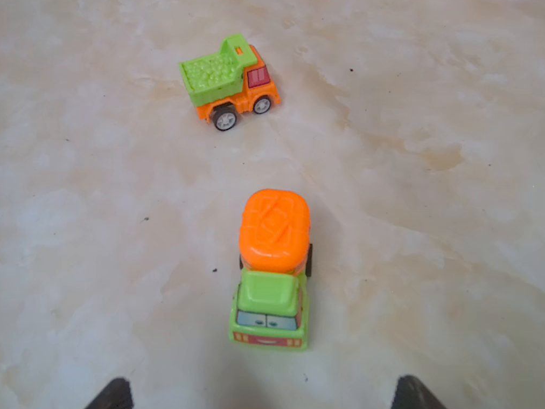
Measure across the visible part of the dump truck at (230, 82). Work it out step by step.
Actual span ≈ 4.2 cm
Edges: (192, 102), (265, 65)
Span in pixels = √((265 − 192)² + (102 − 65)²) = 82 px
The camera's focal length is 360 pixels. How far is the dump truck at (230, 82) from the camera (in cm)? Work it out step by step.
Depth = focal length × actual span / span in pixels = 360 × 4.2 / 82 = 18.4 cm
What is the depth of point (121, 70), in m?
0.238
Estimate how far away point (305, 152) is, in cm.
18.9
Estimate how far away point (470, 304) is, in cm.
14.3
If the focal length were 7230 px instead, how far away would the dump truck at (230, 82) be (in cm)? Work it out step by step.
Depth = focal length × actual span / span in pixels = 7230 × 4.2 / 82 = 370.3 cm
